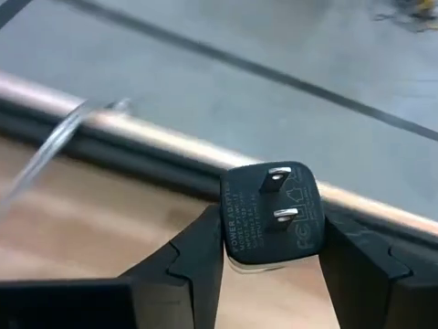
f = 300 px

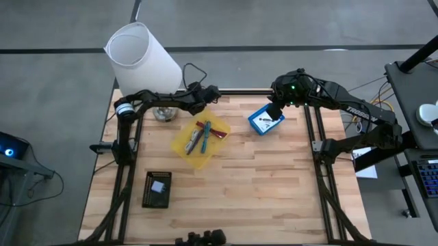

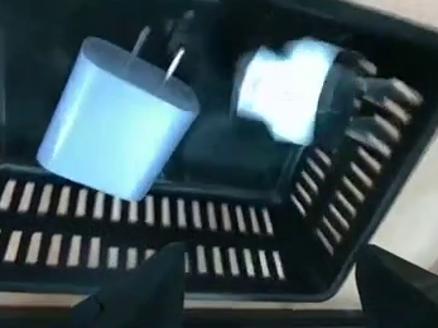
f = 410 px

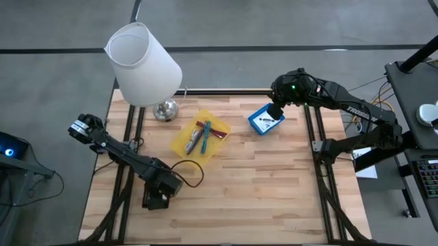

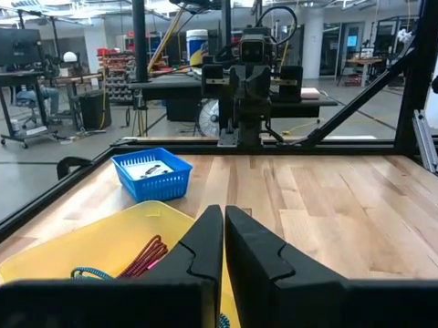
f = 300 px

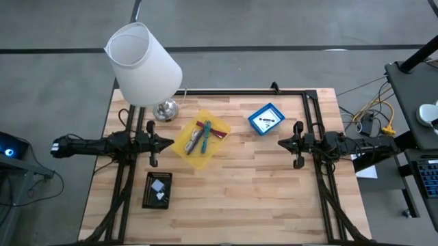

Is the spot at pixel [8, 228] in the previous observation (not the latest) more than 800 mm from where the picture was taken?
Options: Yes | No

No

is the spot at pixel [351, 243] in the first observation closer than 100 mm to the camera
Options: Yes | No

Yes

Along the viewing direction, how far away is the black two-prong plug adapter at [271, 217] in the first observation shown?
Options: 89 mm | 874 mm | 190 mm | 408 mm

89 mm

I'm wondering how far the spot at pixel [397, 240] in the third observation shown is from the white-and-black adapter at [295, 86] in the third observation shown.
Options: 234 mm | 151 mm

151 mm

